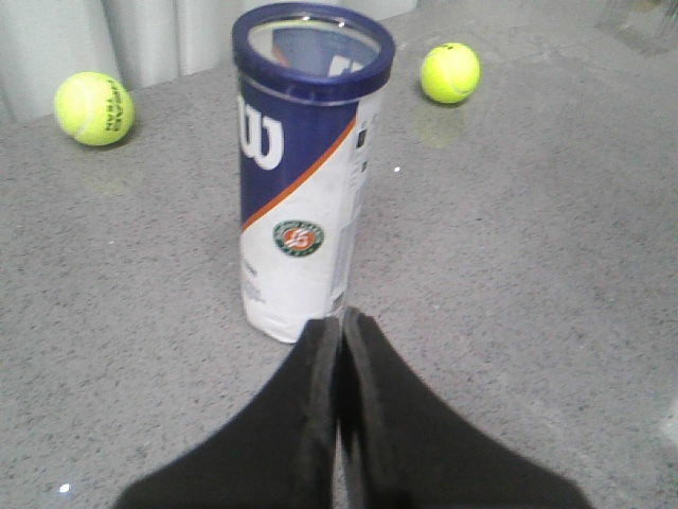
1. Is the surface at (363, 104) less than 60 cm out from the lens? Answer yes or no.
Yes
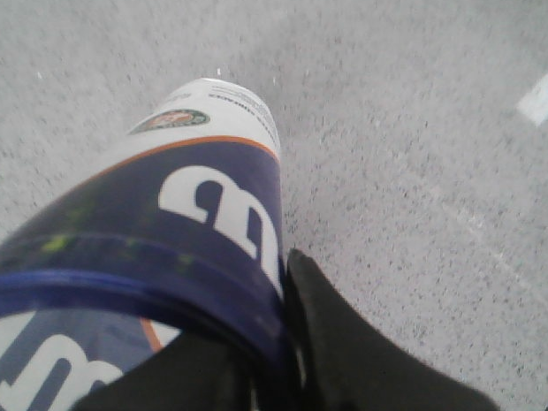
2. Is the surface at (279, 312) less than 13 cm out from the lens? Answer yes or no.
Yes
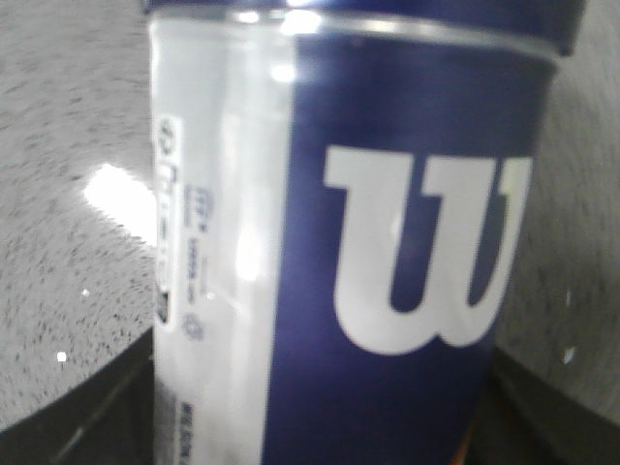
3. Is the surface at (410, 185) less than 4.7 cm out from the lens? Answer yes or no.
No
